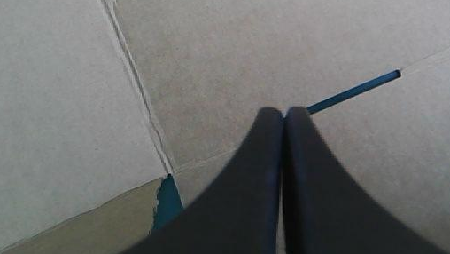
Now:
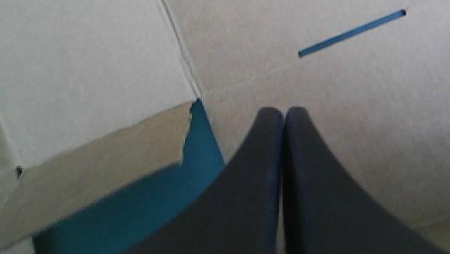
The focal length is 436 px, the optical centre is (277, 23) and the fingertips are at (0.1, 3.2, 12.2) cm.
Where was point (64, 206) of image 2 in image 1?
out of view
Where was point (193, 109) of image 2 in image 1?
[164, 188]
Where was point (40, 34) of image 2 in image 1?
out of view
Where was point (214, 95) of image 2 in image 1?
[187, 171]
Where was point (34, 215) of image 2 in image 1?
out of view
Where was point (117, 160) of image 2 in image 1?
out of view
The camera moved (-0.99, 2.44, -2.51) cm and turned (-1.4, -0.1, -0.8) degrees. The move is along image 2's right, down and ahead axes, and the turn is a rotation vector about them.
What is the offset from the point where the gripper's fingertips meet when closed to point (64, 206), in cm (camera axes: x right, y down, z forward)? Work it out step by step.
In image 1: out of view, so can't triangulate
Depth by eye ≈ 17.8 cm
Right of the camera ≈ -8.6 cm
Down from the camera ≈ 7.3 cm
From the fingertips = (right, down, depth) − fingertips = (-8.6, 7.3, 17.8) − (0.1, 3.2, 12.2) = (-8.7, 4.1, 5.6) cm
Between the fingers? no
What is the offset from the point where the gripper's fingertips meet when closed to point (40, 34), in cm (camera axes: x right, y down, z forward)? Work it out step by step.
In image 1: out of view, so can't triangulate
Depth by eye ≈ 25.3 cm
Right of the camera ≈ -13.6 cm
Down from the camera ≈ 0.6 cm
From the fingertips = (right, down, depth) − fingertips = (-13.6, 0.6, 25.3) − (0.1, 3.2, 12.2) = (-13.7, -2.6, 13.1) cm
Between the fingers? no
